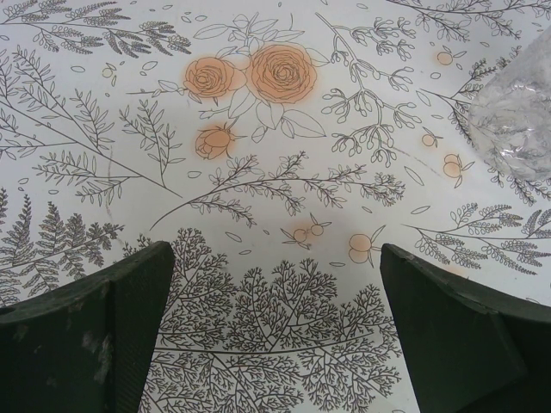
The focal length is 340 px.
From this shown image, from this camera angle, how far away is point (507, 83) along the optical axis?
19.5 cm

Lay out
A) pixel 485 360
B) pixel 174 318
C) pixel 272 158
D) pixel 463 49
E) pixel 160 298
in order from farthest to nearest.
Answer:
pixel 463 49
pixel 272 158
pixel 174 318
pixel 160 298
pixel 485 360

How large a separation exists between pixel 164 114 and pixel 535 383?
18.2 centimetres

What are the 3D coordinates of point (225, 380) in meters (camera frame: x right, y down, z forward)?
(-0.021, 0.079, 0.153)

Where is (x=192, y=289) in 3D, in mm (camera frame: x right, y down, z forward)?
(-38, 40, 162)

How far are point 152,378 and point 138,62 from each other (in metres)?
0.17

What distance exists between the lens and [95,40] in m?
0.19

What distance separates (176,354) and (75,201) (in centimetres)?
9.1

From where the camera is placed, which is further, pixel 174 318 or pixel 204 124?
pixel 204 124

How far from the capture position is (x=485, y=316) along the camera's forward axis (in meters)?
0.07

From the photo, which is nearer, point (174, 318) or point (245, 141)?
point (174, 318)

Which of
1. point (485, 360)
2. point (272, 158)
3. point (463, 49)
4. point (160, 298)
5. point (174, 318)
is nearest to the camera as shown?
point (485, 360)

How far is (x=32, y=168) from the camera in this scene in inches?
6.83

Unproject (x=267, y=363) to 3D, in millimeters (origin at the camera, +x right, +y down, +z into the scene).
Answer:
(-2, 73, 156)

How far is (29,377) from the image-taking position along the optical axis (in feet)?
0.21

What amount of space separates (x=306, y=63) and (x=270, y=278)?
123mm

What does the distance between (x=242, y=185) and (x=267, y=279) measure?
0.162 feet

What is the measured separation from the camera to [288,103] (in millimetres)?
187

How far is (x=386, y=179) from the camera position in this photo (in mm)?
179

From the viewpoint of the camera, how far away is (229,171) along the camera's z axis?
0.18 metres

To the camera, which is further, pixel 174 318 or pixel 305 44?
pixel 305 44

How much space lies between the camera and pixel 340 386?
0.507ft

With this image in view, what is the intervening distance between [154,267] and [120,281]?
0.086 feet
